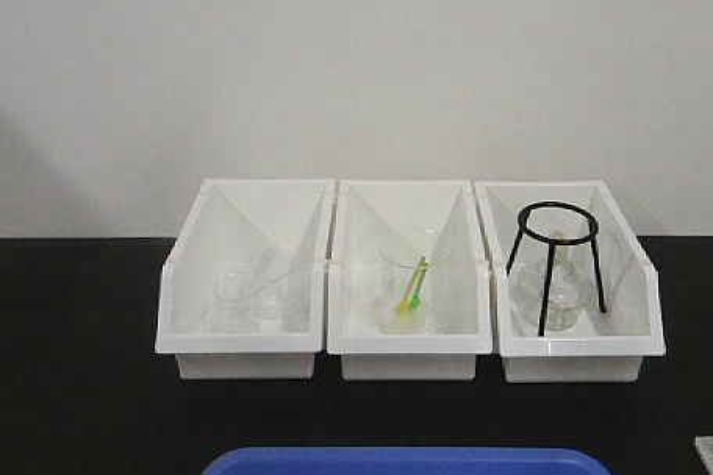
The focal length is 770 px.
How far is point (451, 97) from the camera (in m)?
0.927
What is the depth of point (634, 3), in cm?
88.2
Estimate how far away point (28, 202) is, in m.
0.985
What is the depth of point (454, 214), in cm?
90.8
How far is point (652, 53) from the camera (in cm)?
90.5
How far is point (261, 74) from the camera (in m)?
0.908
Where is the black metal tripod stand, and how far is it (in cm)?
(523, 221), 89.7 cm
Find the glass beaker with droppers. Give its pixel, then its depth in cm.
(410, 264), 92.2 cm
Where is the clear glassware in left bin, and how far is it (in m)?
(244, 299), 0.857 m
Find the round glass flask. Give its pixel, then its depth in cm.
(565, 310), 83.7 cm
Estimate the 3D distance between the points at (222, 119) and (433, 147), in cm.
26.0
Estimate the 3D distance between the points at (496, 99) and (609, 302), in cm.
26.9
